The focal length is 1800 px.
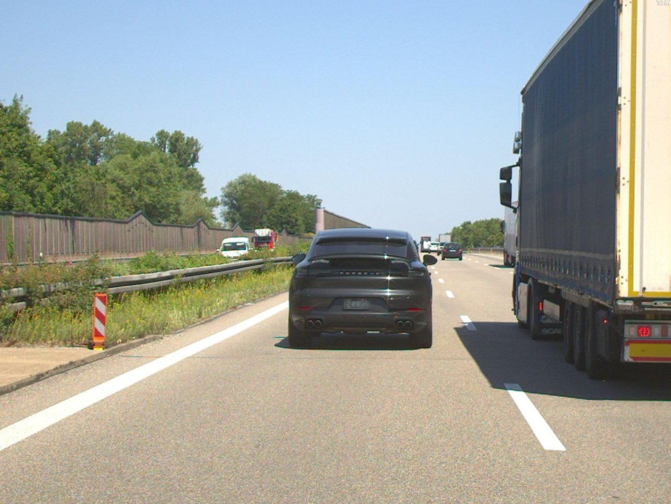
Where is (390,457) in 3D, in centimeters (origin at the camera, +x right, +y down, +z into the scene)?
(38, 139, 1226)

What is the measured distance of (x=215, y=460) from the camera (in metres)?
12.1

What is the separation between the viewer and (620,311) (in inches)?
696

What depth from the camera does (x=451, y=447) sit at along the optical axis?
42.2ft

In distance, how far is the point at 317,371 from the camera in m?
20.0

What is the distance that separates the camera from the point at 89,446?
12827 millimetres

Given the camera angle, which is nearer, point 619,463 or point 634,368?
point 619,463

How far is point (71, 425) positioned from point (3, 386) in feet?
8.11

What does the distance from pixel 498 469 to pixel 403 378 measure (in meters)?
7.40

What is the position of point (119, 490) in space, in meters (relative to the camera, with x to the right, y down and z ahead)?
(-1.27, 1.40, 10.65)

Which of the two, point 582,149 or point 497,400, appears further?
point 582,149

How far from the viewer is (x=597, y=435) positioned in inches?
538

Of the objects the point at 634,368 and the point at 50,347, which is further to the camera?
the point at 50,347

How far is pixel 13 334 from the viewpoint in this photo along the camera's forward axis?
22.7m

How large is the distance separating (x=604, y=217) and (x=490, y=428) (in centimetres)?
538

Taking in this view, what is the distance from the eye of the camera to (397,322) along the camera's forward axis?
22.3m

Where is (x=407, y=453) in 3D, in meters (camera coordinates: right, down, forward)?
(0.50, 1.39, 12.54)

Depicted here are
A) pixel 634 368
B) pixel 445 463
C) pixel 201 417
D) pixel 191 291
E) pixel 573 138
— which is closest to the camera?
pixel 445 463

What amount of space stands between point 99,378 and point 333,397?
3179 mm

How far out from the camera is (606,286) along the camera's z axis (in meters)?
18.5

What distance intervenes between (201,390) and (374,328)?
5387 millimetres

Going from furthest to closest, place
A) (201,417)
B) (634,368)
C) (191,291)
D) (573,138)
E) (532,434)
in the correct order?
1. (191,291)
2. (573,138)
3. (634,368)
4. (201,417)
5. (532,434)

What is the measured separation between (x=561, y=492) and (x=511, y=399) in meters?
6.01
